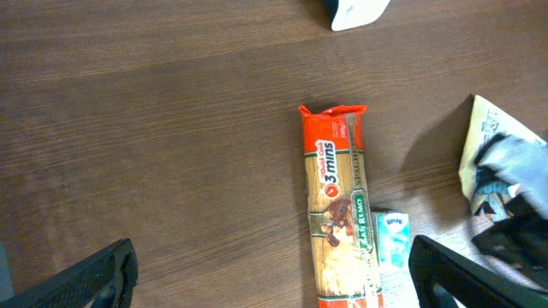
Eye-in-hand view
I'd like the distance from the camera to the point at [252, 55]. 40.4 centimeters
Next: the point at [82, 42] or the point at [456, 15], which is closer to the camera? the point at [82, 42]
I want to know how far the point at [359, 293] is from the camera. 34.2 centimeters
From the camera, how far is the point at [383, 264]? 36.7 centimeters
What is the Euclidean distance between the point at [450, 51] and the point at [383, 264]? 37.6 centimeters
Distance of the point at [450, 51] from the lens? 47.3 centimeters
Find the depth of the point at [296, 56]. 41.7 centimeters
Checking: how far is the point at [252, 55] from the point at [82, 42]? 22.5 centimeters
